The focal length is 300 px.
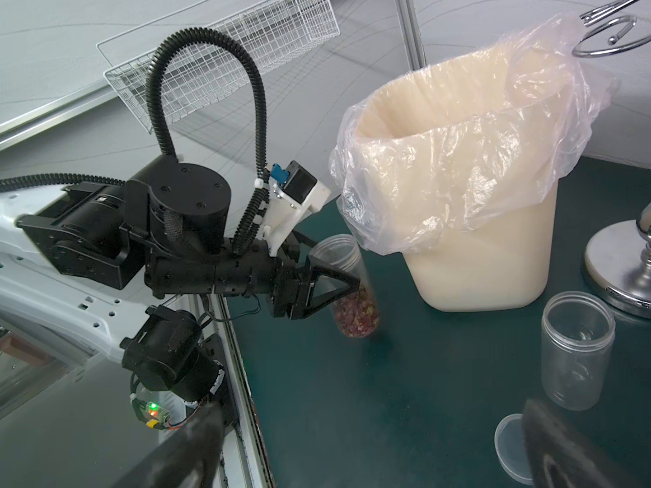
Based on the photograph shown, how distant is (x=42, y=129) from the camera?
1.880 feet

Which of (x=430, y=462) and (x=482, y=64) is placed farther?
(x=482, y=64)

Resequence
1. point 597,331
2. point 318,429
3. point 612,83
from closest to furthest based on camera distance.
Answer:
point 612,83
point 597,331
point 318,429

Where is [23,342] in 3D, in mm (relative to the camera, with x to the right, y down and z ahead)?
(-606, 188, 720)

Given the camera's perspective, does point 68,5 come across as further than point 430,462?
Yes

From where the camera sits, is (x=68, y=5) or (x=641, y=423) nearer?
(x=641, y=423)

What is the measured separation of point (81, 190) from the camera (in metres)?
0.318

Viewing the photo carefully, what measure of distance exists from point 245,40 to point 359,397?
0.600 m

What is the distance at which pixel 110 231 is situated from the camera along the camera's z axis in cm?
29.4

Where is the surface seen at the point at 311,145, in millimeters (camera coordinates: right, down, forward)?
(-27, -232, 780)

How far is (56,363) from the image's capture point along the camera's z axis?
0.771 meters

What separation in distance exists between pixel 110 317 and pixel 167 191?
0.240 m

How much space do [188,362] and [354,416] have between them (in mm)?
243

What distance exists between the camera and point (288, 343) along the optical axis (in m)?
0.522

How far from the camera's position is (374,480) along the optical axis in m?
0.324

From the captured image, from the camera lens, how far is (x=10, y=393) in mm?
763

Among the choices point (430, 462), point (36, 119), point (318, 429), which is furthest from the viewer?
point (36, 119)

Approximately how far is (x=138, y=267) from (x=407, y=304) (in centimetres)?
35.1

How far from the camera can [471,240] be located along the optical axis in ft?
1.023

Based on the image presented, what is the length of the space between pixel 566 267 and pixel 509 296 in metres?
0.117

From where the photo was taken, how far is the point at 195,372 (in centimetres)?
47.0

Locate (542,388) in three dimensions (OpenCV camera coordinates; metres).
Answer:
(0.245, 0.152, 0.309)

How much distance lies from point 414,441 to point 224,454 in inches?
12.43
